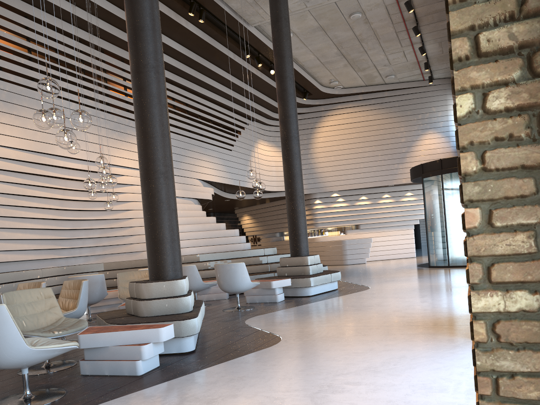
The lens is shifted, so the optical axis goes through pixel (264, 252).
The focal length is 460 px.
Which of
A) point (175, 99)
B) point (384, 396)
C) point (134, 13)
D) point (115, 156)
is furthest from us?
point (175, 99)

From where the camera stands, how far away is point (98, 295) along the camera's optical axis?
7.49 metres

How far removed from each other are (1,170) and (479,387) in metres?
7.76

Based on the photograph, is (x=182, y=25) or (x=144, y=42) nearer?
(x=144, y=42)

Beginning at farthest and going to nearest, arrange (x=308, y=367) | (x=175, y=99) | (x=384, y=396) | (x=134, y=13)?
(x=175, y=99)
(x=134, y=13)
(x=308, y=367)
(x=384, y=396)

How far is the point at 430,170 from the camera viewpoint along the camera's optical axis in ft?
39.7

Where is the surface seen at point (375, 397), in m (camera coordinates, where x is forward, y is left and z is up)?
(2.89, -0.69, -0.90)

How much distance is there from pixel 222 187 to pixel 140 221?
499 cm

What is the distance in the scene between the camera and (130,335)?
4.00 metres

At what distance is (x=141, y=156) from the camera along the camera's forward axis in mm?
5083

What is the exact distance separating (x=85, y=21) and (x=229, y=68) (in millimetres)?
4540

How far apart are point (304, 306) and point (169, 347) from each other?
2.99 m

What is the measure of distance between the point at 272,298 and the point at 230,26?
6.43 m

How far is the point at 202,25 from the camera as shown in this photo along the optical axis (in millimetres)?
10274

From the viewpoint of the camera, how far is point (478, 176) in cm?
145

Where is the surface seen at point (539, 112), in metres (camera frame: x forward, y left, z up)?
(1.38, -0.82, 0.42)

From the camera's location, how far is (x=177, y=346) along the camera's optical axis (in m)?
4.56

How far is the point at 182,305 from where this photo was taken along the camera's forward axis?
4.88m

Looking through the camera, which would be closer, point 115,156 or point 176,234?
point 176,234

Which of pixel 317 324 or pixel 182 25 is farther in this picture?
pixel 182 25

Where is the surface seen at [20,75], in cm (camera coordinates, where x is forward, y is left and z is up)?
(772, 405, 295)

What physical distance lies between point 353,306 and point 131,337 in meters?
3.63

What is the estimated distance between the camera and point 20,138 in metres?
7.53
